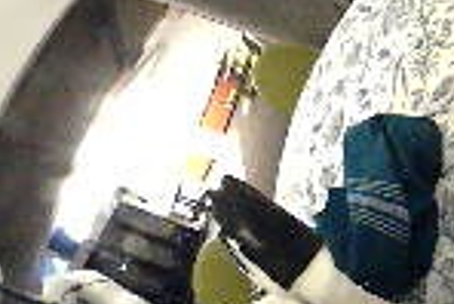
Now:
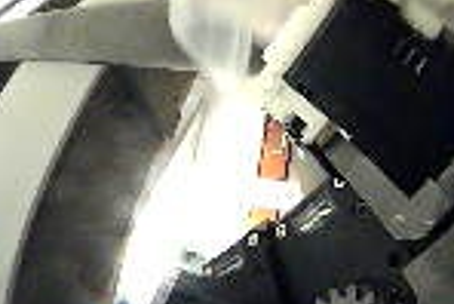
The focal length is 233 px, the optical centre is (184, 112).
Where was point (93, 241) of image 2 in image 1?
[46, 159]
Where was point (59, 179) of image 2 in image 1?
[26, 90]
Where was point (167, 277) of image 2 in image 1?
[106, 205]
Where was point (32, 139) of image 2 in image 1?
[1, 47]
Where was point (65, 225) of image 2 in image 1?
[24, 139]
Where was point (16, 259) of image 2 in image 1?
out of view
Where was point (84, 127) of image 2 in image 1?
[57, 41]
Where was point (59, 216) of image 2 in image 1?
[20, 129]
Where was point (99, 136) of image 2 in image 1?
[69, 53]
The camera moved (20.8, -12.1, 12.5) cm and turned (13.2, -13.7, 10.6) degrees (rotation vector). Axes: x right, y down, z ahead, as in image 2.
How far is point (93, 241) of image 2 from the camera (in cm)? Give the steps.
In image 1: (46, 159)
Lens distortion: too large to triangulate
Depth by eye ~ 223.0 cm
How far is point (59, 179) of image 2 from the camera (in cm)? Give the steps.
In image 1: (26, 90)
Lens distortion: too large to triangulate
Depth by eye ~ 175.7 cm
